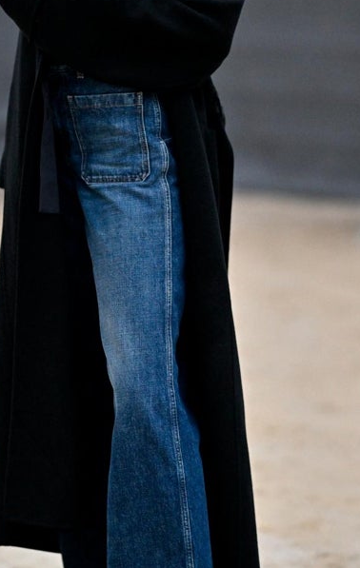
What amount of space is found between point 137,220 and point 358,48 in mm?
5991

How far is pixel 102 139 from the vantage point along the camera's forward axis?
369cm

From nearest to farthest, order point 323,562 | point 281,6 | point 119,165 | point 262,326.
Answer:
point 119,165 → point 323,562 → point 262,326 → point 281,6

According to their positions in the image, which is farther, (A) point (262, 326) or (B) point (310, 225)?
(B) point (310, 225)

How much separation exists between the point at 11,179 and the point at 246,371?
3.31 meters

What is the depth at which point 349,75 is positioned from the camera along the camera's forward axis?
31.3 ft

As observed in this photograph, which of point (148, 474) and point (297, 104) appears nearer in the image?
point (148, 474)

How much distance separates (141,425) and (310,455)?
2.38 meters

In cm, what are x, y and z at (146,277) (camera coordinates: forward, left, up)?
(365, 6, 1)

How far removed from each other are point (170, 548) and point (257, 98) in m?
6.34

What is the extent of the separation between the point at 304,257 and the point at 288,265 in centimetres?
24

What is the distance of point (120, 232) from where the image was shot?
12.0 ft

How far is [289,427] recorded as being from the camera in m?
6.29

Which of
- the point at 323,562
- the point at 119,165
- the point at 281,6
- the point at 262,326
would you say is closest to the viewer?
the point at 119,165

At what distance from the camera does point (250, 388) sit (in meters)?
6.79

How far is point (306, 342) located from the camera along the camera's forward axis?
24.6 ft

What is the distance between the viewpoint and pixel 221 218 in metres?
3.90

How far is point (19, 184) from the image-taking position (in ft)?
12.3

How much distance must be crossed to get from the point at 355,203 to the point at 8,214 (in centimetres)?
603

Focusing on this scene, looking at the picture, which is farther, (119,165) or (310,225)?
(310,225)

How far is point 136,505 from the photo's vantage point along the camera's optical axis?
3721 millimetres

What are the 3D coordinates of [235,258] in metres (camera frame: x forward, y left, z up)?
(9.20, -0.27, 0.12)

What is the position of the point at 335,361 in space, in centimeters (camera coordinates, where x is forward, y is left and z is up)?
(721, -59, -29)
